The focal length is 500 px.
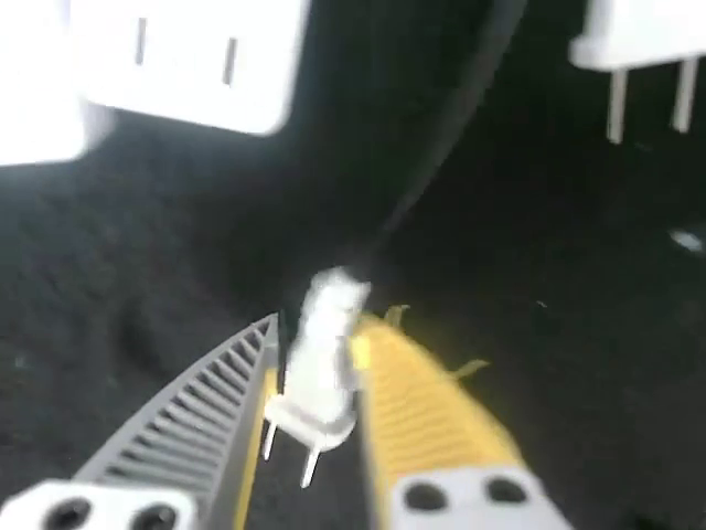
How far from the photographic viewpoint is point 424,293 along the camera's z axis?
0.397 feet

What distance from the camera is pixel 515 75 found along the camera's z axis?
9.8 centimetres

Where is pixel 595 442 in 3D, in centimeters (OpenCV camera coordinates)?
(7.6, 5.5, 14.9)

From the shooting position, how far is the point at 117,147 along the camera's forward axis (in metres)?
0.097

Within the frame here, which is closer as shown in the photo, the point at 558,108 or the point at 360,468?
the point at 558,108

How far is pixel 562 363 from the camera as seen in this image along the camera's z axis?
0.134 metres

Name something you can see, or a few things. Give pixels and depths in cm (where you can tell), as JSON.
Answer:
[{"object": "white outlet block", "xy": [182, 61]}, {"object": "small white two-prong plug", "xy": [321, 370], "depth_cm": 11.9}]

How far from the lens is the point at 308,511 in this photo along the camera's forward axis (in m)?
0.157

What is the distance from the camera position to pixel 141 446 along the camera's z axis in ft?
0.270

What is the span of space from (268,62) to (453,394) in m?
0.068

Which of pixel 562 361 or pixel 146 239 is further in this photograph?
pixel 562 361

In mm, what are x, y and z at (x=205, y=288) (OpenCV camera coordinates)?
(-31, 7, 115)

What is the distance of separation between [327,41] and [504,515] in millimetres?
81

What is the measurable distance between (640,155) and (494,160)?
0.032 m

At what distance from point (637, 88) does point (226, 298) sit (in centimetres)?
9.7

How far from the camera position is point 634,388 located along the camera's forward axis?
0.140m

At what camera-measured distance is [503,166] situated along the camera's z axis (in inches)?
4.22
